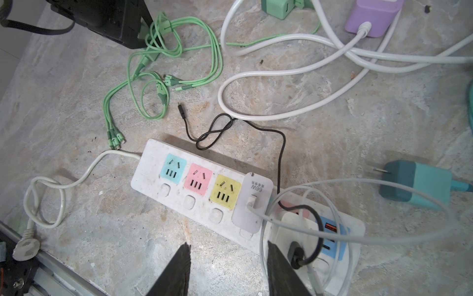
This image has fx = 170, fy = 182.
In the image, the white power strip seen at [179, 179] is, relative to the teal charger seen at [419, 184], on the left.
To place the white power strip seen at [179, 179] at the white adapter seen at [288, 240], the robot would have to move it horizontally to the right in the image.
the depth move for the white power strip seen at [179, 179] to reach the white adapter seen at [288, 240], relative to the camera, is closer
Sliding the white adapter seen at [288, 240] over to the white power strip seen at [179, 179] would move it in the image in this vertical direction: up.
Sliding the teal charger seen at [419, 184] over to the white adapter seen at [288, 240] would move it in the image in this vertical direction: down.
